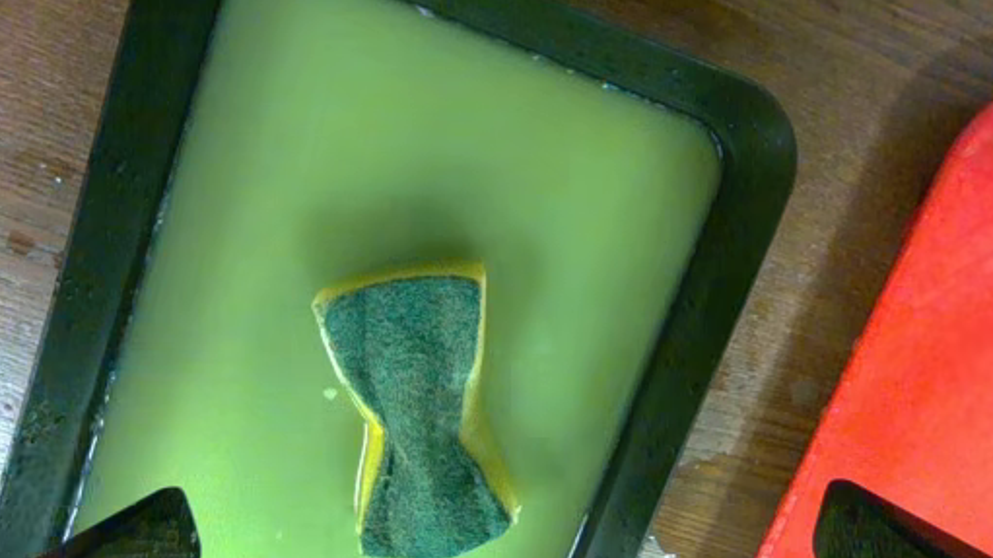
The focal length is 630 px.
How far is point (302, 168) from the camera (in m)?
0.207
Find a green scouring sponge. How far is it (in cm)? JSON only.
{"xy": [399, 317], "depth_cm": 19.3}
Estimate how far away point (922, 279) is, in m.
0.240
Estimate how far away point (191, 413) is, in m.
0.216
